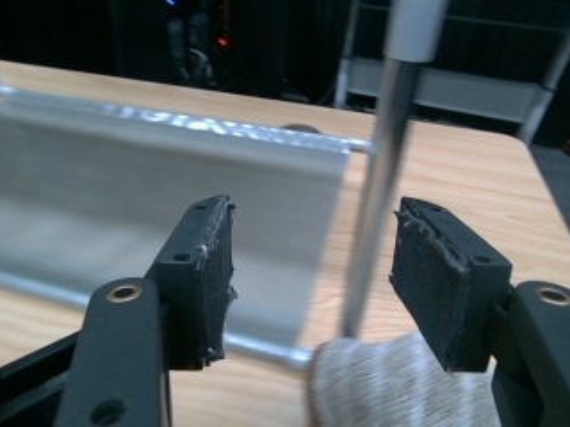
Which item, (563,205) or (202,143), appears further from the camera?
(563,205)

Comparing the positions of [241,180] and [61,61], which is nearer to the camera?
[241,180]

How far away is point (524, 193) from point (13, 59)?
156.0cm

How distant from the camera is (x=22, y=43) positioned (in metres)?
1.283

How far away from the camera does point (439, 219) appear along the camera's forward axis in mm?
94

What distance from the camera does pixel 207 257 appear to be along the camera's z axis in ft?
0.260

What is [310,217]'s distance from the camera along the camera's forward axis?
12.27 inches

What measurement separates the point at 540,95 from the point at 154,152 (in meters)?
1.472

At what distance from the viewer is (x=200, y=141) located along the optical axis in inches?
15.99

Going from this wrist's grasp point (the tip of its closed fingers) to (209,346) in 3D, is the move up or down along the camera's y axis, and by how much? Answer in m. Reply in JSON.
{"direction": "down", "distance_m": 0.019}

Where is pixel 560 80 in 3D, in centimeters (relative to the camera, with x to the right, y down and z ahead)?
(112.7, -54.4, 158.3)

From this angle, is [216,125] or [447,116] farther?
[447,116]

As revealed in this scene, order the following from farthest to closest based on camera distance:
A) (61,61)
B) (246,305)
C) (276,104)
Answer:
1. (61,61)
2. (276,104)
3. (246,305)

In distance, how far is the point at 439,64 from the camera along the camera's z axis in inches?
63.75

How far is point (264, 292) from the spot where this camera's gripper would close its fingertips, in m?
0.143

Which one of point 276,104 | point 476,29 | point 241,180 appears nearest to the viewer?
point 241,180

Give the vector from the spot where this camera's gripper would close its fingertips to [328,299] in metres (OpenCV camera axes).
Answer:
(0.020, 0.046, 0.134)

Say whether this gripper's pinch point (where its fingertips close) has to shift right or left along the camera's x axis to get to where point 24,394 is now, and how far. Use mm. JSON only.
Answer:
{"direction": "left", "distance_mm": 51}

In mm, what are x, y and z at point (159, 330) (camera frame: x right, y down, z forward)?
(-20, 18, 61)

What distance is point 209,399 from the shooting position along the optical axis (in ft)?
0.629

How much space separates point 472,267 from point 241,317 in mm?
177

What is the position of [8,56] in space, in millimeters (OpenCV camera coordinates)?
(-930, -529, 1279)

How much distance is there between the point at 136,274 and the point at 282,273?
0.318ft

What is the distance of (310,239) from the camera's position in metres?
0.291

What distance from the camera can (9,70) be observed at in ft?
1.810

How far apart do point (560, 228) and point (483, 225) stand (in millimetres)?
62

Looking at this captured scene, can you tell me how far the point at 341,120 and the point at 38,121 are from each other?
34.5 centimetres
